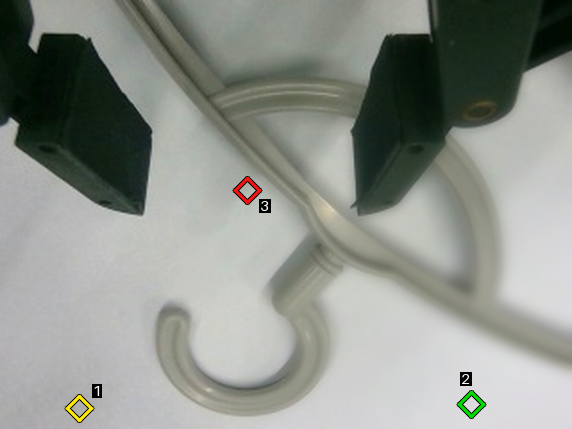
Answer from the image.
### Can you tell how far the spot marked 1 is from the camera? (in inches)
6.3 in

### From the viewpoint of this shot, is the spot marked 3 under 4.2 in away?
no

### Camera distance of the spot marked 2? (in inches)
6.6 in

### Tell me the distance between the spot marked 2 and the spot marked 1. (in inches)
6.5 in

